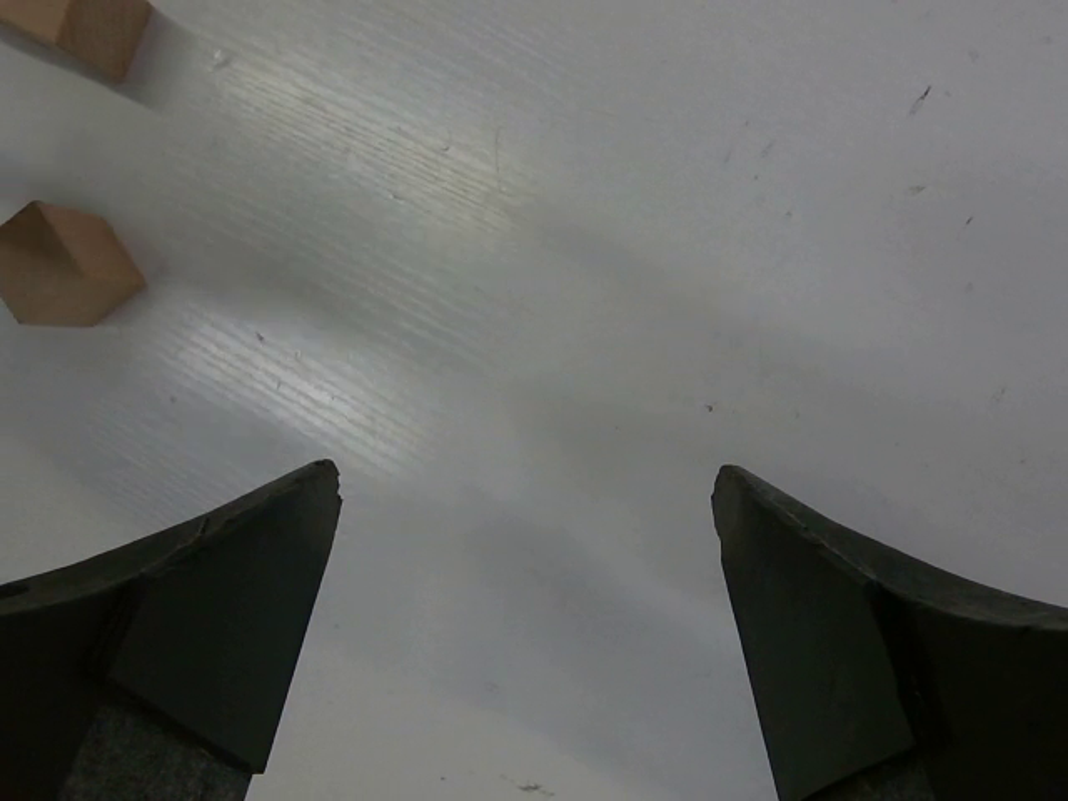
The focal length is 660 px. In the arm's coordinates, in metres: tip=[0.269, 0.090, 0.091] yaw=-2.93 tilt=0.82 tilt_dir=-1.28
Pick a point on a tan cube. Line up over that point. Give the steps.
Tan cube: at (69, 271)
Where the gripper would land: (556, 435)
Error right in the picture ≈ -0.157 m
Error up in the picture ≈ 0.056 m
Picture right, in the arm's axes = (cos(yaw), sin(yaw)) = (cos(-2.93), sin(-2.93)) = (-0.978, -0.210)
Picture up, in the arm's axes = (-sin(yaw), cos(yaw)) = (0.210, -0.978)
Move = error right * picture right + error up * picture up = -0.157 * (-0.978, -0.210) + 0.056 * (0.210, -0.978) = (0.165, -0.022) m
New position = tip + move = (0.269, 0.090) + (0.165, -0.022) = (0.434, 0.068) m
Length of the move = sqrt(0.165^2 + (-0.022)^2) = 0.166 m
Lined up already (within 0.02 m)? 0.166 >= 0.02, so no
